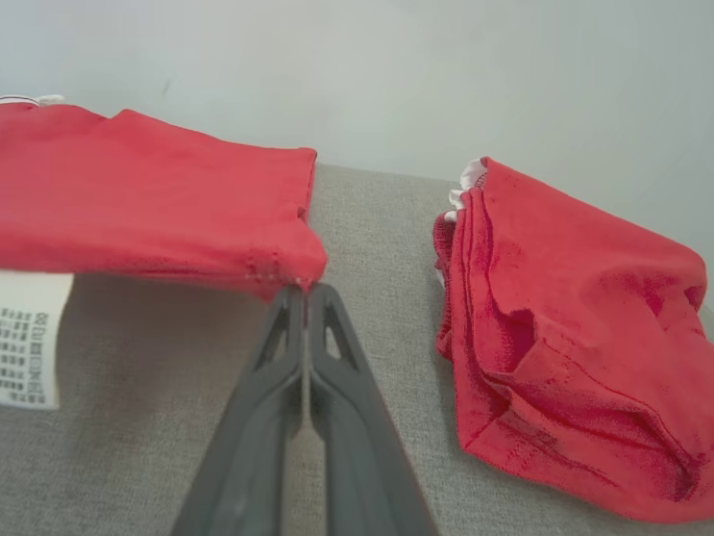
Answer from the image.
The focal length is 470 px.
Query: At what distance from the camera does the spot at pixel 149,320 appear?
Result: 20 centimetres
Query: At what distance from the camera does the spot at pixel 509,315 appear?
Result: 19 centimetres
Query: At what distance from the camera does the spot at pixel 568,131 appear?
Result: 54 centimetres
